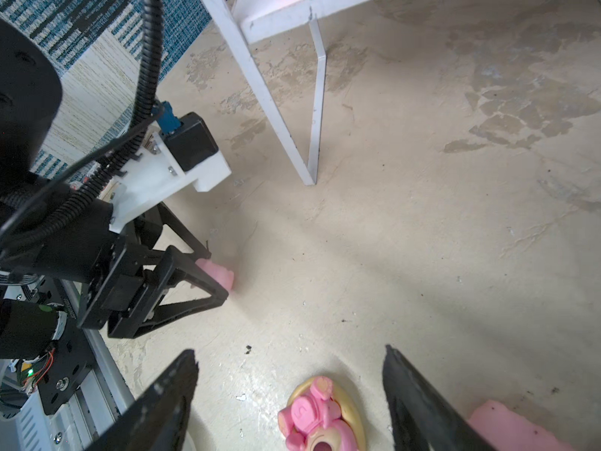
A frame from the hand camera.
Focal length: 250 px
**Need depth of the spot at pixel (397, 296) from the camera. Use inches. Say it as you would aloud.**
eight inches

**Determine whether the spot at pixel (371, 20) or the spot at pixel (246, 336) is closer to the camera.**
the spot at pixel (246, 336)

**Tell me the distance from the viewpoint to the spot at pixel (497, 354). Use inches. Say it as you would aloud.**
seven inches

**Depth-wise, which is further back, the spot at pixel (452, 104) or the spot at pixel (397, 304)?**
the spot at pixel (452, 104)

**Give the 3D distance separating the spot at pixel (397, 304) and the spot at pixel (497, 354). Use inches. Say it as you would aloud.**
three inches

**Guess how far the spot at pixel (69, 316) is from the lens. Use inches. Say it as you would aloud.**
thirteen inches

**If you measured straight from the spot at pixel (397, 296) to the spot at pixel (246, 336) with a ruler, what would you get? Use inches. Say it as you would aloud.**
six inches

